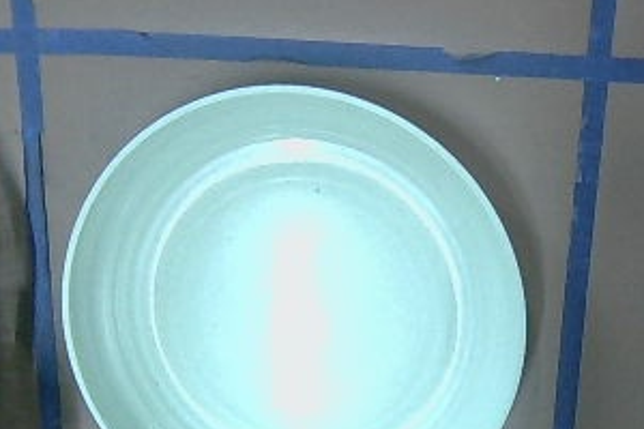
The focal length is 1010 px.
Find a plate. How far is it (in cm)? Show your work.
Location: (295, 303)
Endpoints: (63, 313), (524, 313)
Span in pixels = 524 - 63 = 461 px
Real span ≈ 19.5 cm
Depth = focal length × real span / span in pixels = 1010 × 19.5 / 461 = 42.7 cm
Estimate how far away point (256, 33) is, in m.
0.412
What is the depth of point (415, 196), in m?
0.417
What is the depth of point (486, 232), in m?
0.413
